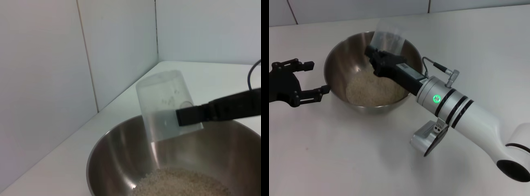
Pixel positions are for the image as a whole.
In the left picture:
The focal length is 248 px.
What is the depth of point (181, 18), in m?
0.792
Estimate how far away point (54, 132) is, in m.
0.485
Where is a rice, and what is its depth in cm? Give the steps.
Location: (179, 183)
Endpoints: (139, 182), (219, 182)
Apparent size = 219 - 139 = 80 px
Real size ≈ 11.5 cm
Depth = focal length · real size / apparent size = 248 · 11.5 / 80 = 35.6 cm
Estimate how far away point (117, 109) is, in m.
0.606
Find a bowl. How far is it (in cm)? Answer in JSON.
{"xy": [118, 159], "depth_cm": 37.3}
